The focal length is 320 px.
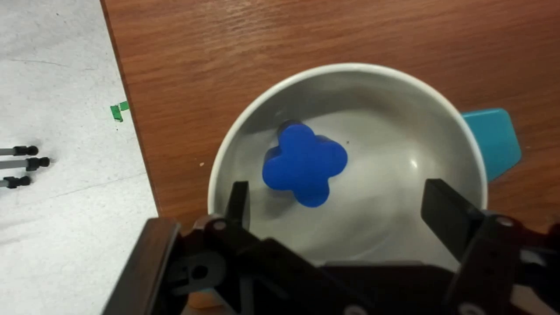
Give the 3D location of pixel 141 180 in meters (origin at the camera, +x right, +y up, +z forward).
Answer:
(-0.423, -0.070, 0.978)

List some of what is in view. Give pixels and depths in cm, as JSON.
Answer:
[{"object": "blue block", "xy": [304, 163], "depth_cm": 17.4}]

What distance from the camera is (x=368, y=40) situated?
7.96 inches

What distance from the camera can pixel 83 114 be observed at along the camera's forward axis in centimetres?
94.1

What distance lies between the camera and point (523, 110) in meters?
0.213

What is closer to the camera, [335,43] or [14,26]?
[335,43]

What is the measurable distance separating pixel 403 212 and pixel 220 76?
140 millimetres

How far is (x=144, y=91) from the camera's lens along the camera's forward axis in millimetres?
202

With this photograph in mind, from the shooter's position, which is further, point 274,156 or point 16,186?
point 16,186

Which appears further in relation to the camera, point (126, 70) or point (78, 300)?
point (78, 300)

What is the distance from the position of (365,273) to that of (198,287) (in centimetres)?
5.8

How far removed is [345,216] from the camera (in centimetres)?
20.2

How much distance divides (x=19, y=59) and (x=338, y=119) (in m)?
1.093

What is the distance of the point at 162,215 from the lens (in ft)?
0.715

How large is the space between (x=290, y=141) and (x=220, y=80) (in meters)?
0.067

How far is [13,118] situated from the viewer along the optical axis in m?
0.938

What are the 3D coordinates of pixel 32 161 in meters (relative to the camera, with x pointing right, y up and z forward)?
(-0.694, -0.010, 0.900)

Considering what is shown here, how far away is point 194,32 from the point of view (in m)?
0.198
